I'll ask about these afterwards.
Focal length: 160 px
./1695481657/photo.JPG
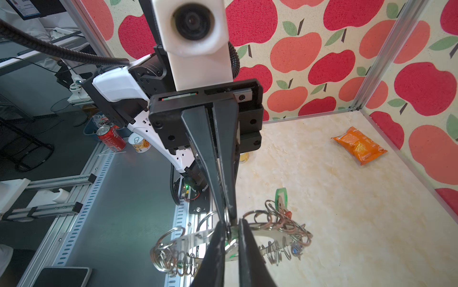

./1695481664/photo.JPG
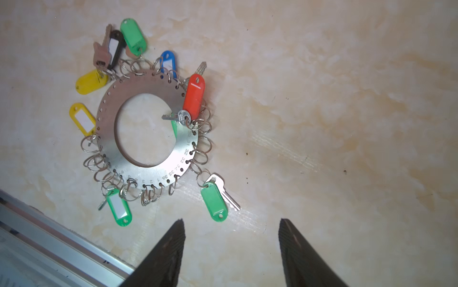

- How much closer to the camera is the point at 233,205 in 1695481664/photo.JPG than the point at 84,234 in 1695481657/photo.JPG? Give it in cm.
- 34.7 cm
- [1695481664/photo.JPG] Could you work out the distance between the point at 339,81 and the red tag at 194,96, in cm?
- 16.7 cm
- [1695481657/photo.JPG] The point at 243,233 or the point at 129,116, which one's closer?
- the point at 243,233
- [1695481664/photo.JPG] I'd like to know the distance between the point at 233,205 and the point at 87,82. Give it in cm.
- 24.5 cm
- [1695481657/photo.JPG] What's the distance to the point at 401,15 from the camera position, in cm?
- 53.5 cm
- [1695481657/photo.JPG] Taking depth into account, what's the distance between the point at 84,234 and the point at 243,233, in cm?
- 74.0 cm
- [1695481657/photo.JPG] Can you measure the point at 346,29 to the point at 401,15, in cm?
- 17.3 cm
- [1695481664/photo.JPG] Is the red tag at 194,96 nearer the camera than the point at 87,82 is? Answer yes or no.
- yes
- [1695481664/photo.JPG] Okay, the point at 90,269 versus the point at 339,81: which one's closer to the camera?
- the point at 339,81
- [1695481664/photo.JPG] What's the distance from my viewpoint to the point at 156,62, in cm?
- 20.5 cm
